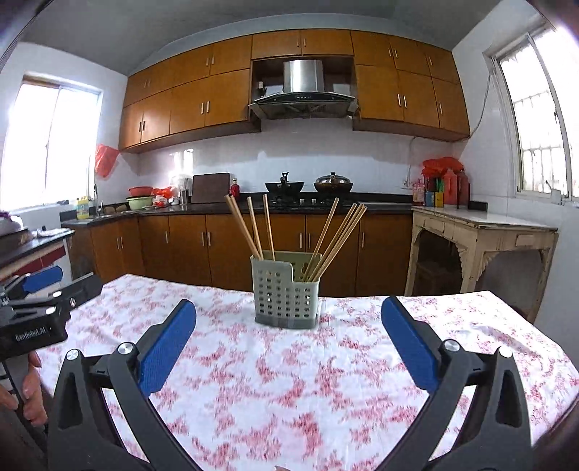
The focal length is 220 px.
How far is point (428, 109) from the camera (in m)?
1.398
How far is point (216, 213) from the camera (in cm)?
158.7
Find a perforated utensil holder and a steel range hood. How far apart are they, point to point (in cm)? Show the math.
Perforated utensil holder: at (286, 303), depth: about 40.8 cm
Steel range hood: at (304, 99), depth: about 147.1 cm
Difference in the image plane: about 116.9 cm
Depth difference = 147.1 - 40.8 = 106.3 cm
Straight-line distance = sqrt(difference in the image plane^2 + depth difference^2) = sqrt(116.9^2 + 106.3^2) = 158.0 cm
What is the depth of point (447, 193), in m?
1.515
